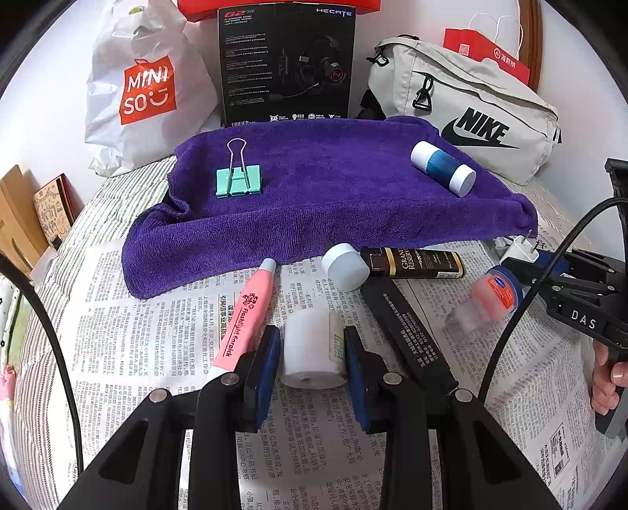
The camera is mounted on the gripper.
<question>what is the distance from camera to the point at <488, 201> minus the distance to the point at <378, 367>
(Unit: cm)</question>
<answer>7.5</answer>
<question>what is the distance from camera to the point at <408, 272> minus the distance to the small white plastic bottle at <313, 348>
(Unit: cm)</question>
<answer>5.0</answer>
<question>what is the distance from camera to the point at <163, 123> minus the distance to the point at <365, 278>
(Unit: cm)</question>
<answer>9.7</answer>
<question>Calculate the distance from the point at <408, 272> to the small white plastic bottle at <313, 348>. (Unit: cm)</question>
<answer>8.6</answer>
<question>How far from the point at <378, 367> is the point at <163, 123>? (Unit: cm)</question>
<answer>36.6</answer>
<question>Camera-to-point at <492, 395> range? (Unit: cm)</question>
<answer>9.5</answer>
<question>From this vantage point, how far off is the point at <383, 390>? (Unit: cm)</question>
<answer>7.3</answer>
